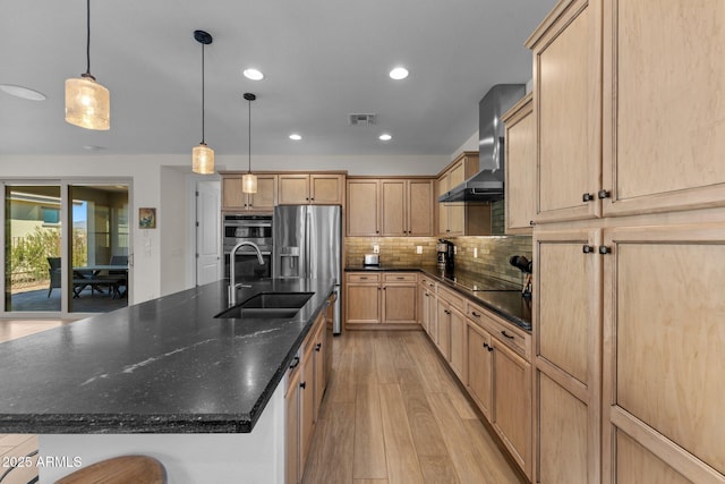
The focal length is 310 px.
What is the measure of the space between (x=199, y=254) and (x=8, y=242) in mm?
2995

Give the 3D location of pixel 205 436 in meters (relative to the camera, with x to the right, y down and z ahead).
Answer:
(-0.50, 0.62, 0.98)

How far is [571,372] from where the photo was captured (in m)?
1.24

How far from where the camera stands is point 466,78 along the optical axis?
2.68m

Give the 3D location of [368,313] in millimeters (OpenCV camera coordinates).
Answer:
(92, 1051, 4578)

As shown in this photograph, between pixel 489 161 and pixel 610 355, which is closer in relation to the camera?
pixel 610 355

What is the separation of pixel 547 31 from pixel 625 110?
0.70 metres

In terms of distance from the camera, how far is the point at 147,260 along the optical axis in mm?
5133

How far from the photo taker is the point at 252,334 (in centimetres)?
129

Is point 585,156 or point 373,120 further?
point 373,120

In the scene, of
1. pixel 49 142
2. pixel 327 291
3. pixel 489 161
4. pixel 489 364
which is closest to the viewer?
pixel 489 364

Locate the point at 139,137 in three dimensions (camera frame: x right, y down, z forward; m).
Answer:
(-3.07, -1.44, 4.28)

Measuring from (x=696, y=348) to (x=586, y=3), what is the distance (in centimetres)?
122

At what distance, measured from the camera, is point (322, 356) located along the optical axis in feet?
7.70

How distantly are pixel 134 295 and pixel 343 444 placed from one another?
15.8 ft

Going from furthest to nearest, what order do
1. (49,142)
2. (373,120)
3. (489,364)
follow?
(49,142), (373,120), (489,364)

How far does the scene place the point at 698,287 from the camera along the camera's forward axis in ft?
2.56

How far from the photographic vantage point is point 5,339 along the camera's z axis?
408 cm

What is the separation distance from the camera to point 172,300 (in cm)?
200

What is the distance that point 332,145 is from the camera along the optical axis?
4602 mm

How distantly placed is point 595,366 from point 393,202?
3936mm

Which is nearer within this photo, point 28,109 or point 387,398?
point 387,398

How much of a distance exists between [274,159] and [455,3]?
12.6ft
